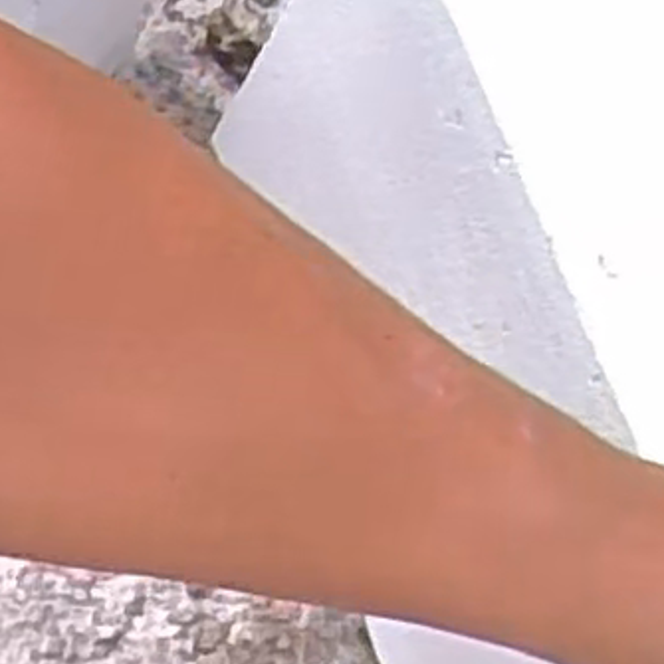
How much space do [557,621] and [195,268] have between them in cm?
11.8

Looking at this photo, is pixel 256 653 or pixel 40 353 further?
pixel 256 653

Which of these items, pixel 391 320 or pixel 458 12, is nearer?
pixel 391 320

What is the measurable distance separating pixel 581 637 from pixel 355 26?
25.8 cm

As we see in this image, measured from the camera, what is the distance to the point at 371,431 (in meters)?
0.246

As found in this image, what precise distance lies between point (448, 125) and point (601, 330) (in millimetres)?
88

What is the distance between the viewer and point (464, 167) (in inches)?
16.99

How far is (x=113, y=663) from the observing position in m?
0.561

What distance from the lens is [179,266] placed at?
213 millimetres

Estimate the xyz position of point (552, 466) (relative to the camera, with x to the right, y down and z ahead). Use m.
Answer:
(0.045, 0.028, 0.282)

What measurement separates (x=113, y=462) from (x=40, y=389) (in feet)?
0.064

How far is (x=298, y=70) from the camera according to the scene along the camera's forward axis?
51.4 centimetres

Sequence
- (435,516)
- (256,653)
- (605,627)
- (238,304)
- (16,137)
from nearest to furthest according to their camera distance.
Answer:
(16,137), (238,304), (435,516), (605,627), (256,653)

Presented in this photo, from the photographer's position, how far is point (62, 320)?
207 millimetres

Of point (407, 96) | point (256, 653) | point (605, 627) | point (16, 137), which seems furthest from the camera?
point (256, 653)

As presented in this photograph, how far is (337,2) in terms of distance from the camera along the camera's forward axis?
0.485m

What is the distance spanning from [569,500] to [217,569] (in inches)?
2.99

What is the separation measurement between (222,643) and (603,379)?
0.247 meters

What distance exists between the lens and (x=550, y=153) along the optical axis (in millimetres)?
408

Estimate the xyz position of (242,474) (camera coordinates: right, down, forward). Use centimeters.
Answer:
(-1.5, 2.4, 23.3)

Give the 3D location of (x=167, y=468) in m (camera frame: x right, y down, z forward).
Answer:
(-0.028, 0.023, 0.226)

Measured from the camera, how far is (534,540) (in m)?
0.270

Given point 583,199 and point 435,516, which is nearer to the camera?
point 435,516
